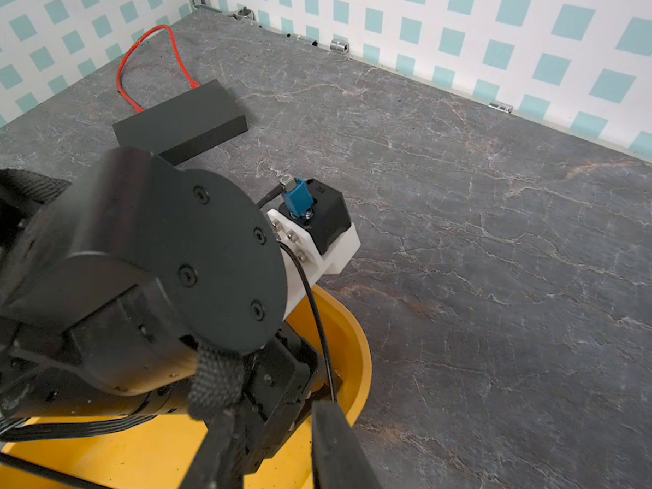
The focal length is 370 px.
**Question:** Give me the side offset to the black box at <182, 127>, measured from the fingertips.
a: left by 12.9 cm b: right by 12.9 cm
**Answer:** a: left by 12.9 cm

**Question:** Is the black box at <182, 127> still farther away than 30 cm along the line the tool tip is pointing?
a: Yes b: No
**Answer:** a: Yes

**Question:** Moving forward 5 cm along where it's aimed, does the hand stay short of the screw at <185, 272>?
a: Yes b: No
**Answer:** b: No

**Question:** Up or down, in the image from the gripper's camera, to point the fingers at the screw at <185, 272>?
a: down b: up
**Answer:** b: up

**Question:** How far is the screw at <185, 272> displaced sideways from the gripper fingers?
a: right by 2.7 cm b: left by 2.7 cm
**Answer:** b: left by 2.7 cm

